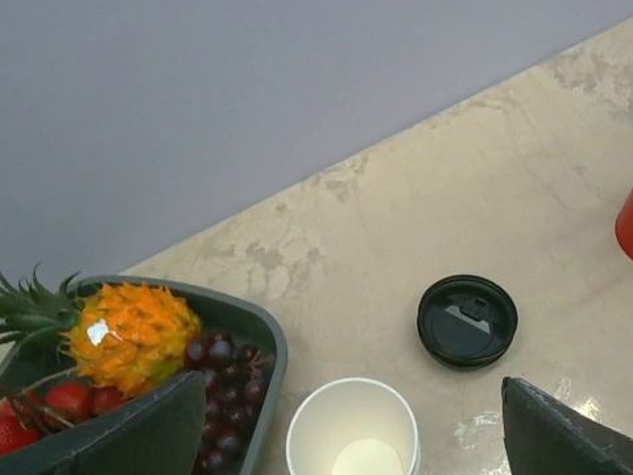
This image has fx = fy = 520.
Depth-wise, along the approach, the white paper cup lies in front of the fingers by 12.7 cm.
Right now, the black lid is 35.9 cm from the gripper tips.
